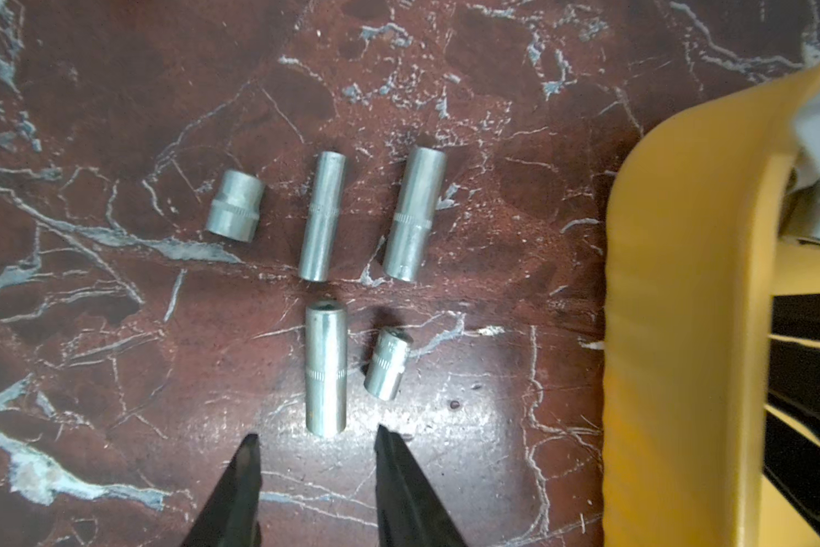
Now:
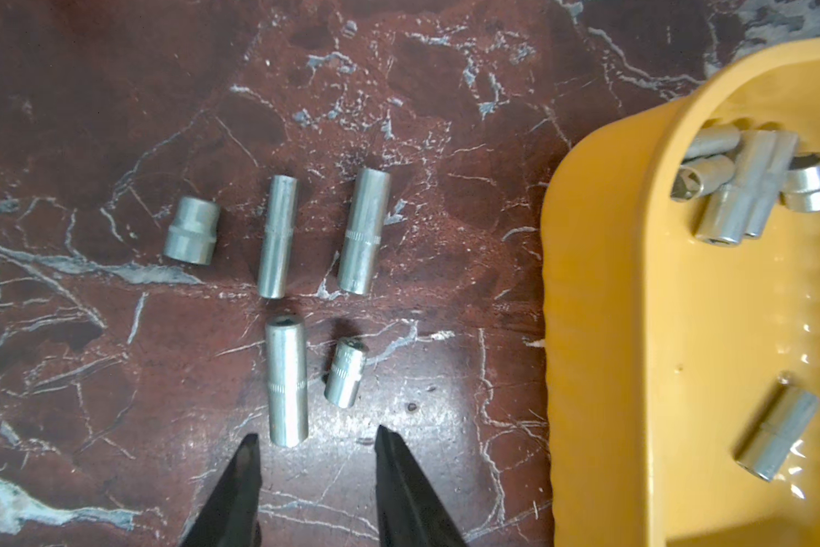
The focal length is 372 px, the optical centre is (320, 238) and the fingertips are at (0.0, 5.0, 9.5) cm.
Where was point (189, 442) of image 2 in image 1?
[223, 426]
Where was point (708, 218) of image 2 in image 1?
[798, 218]
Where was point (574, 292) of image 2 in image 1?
[645, 290]
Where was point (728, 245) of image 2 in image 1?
out of view
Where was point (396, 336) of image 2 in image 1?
[441, 329]
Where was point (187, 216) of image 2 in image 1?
[232, 190]
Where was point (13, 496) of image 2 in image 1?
[47, 467]
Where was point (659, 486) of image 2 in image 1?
[749, 506]
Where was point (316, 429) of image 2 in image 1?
[353, 421]
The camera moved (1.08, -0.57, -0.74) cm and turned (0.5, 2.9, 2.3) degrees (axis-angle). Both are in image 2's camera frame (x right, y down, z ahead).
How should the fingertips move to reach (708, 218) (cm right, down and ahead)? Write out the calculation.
Match in image 1: (798, 218)
Lens distortion: small
Corrected for the turn = (798, 218) rotated by (-0.5, -2.9, -2.3) degrees = (750, 205)
Parallax in x = 750 − 708 = 42 px
Pixels from centre = 750 − 320 = 430 px
Depth = (focal length × move right − pixels from centre × move ahead) ÷ parallax = (372 × 1.08 − 430 × (-0.74)) ÷ 42 = (401.76 − (-318.2)) ÷ 42 = 719.96 ÷ 42 = 17.1 cm
Right of the camera = (x − centre x) × depth ÷ focal length = (708 − 320) × 17.1 ÷ 372 = 17.8 cm
Down from the camera = (y − centre y) × depth ÷ focal length = (218 − 238) × 17.1 ÷ 372 = -0.9 cm
Offset = (right, down, depth) − fingertips = (17.8, -0.9, 17.1) − (0.0, 5.0, 9.5) = (17.8, -5.9, 7.6) cm
Is that point where the fingertips would close? no
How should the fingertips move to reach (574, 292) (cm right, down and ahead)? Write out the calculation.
Match in image 1: (645, 290)
Lens distortion: small
Corrected for the turn = (645, 290) rotated by (-0.5, -2.9, -2.3) degrees = (615, 279)
Parallax in x = 615 − 574 = 41 px
Pixels from centre = 615 − 320 = 295 px
Depth = (focal length × move right − pixels from centre × move ahead) ÷ parallax = (372 × 1.08 − 295 × (-0.74)) ÷ 41 = (401.76 − (-218.3)) ÷ 41 = 620.06 ÷ 41 = 15.1 cm
Right of the camera = (x − centre x) × depth ÷ focal length = (574 − 320) × 15.1 ÷ 372 = 10.3 cm
Down from the camera = (y − centre y) × depth ÷ focal length = (292 − 238) × 15.1 ÷ 372 = 2.2 cm
Offset = (right, down, depth) − fingertips = (10.3, 2.2, 15.1) − (0.0, 5.0, 9.5) = (10.3, -2.8, 5.6) cm
Is that point where the fingertips would close? no
